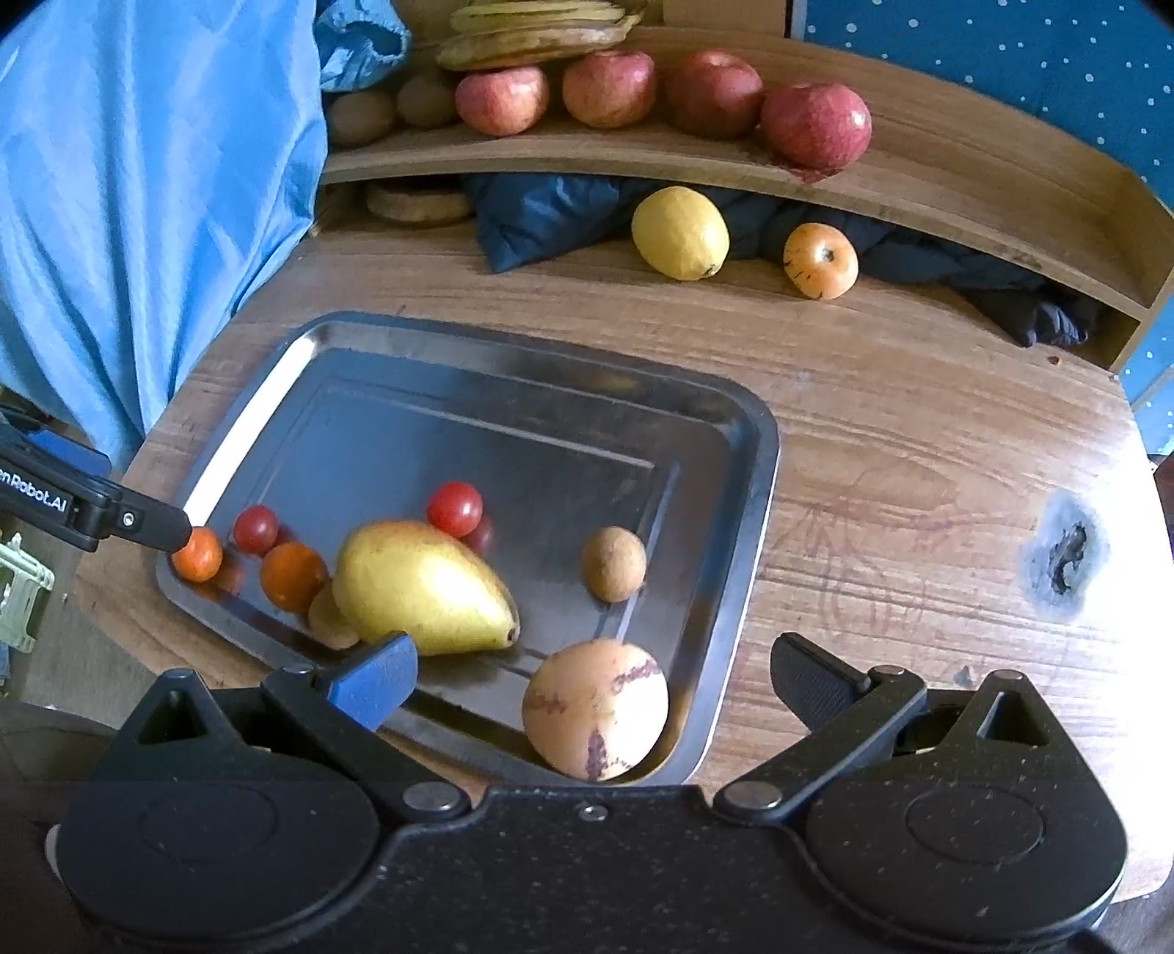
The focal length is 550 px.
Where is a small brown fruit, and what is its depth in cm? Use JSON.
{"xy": [613, 563], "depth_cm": 20.7}
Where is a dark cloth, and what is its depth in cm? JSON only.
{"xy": [544, 213], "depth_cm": 32.3}
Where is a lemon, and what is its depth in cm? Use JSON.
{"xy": [681, 233], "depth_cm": 28.0}
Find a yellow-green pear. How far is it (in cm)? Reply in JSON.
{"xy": [423, 588], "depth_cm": 18.3}
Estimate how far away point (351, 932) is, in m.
0.034
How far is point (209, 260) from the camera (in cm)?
30.5
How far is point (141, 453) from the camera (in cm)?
29.0
